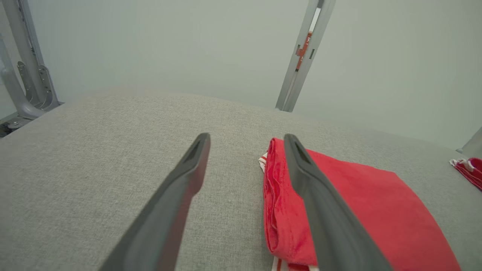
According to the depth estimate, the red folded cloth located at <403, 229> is 18.6 centimeters from the camera.
